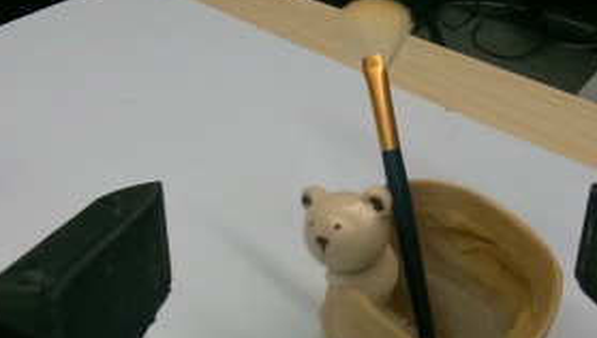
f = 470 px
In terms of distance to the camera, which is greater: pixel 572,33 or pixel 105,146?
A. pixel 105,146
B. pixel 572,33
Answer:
B
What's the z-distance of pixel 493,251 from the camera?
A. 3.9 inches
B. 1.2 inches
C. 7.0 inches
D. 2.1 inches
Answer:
C
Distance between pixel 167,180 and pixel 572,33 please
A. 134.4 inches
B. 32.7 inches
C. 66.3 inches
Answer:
C
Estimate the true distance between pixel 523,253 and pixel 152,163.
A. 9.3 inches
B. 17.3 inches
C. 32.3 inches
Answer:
A
